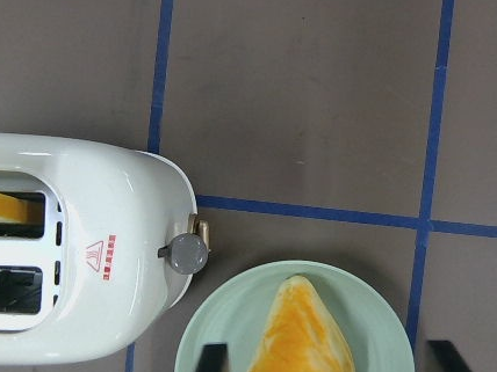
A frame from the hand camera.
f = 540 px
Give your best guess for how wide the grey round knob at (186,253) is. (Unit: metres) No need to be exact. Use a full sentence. The width across the grey round knob at (186,253) works out to 0.02 metres.
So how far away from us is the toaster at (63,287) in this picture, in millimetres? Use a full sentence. The toaster at (63,287) sits 296 millimetres from the camera.
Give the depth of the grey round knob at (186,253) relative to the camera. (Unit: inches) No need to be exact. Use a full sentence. The distance between the lens and the grey round knob at (186,253) is 13 inches.
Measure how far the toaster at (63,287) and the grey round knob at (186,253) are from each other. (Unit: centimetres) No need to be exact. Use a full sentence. As the crow flies, the toaster at (63,287) to the grey round knob at (186,253) is 7 centimetres.
